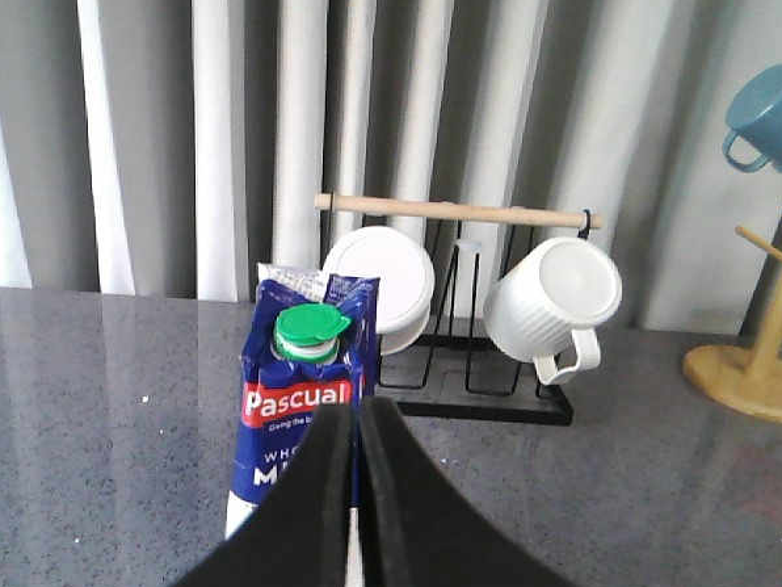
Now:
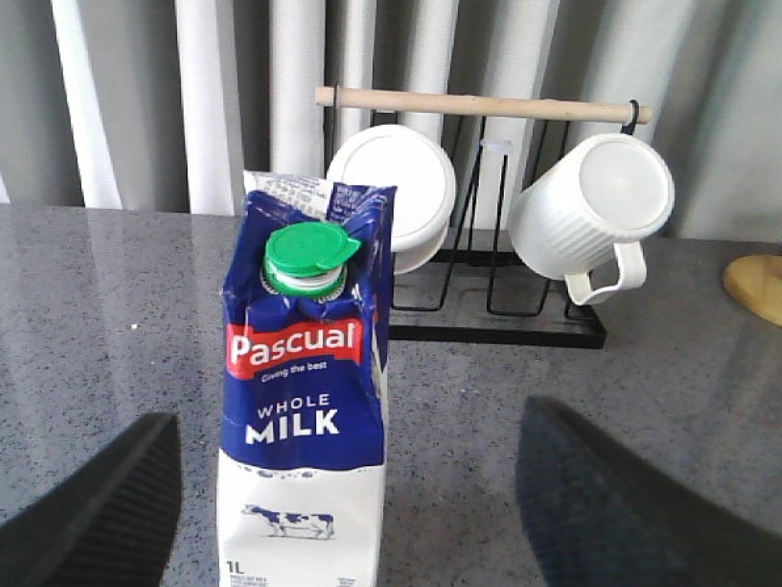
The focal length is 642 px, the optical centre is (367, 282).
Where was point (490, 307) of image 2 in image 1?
[468, 387]
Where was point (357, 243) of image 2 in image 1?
[348, 320]
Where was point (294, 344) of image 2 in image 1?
[296, 400]
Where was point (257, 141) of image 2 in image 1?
[260, 235]
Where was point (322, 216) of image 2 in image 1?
[320, 299]
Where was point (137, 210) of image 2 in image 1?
[148, 296]
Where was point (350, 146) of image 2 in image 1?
[343, 244]
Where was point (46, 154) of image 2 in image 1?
[70, 244]
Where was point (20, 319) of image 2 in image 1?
[41, 391]
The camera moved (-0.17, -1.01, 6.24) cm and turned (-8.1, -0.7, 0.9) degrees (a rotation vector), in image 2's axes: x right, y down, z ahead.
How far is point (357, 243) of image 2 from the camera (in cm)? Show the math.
In image 1: (348, 320)
Lens distortion: small
Without the rotation = (348, 320) rotated by (8.1, 0.7, -0.9) degrees = (356, 229)
Shift in y = 229 - 243 = -14 px
Pixels from centre = 229 - 282 = -53 px
Depth = (focal length × move down - pixels from centre × move ahead) / shift = (642 × (-1.01) - (-53) × 6.24) / (-14) = (-648.42 - (-330.72)) / (-14) = -317.7 / (-14) = 22.7 cm
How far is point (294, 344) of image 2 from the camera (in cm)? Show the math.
In image 1: (296, 400)
Lens distortion: small
Without the rotation = (296, 400) rotated by (8.1, 0.7, -0.9) degrees = (306, 309)
Shift in y = 309 - 344 = -35 px
Pixels from centre = 309 - 282 = 27 px
Depth = (focal length × move down - pixels from centre × move ahead) / shift = (642 × (-1.01) - 27 × 6.24) / (-35) = (-648.42 - 168.48) / (-35) = -816.9 / (-35) = 23.3 cm
